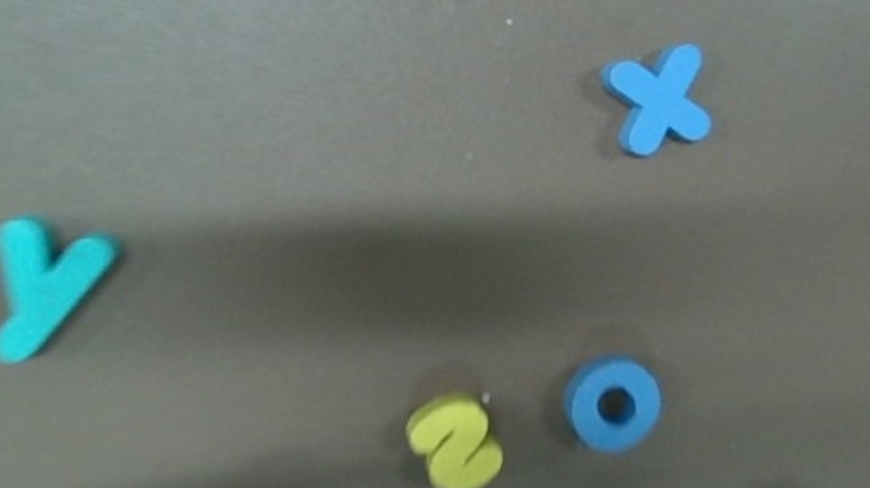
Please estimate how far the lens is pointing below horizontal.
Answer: 77 degrees
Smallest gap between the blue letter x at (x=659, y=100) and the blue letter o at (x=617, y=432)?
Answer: 5.4 cm
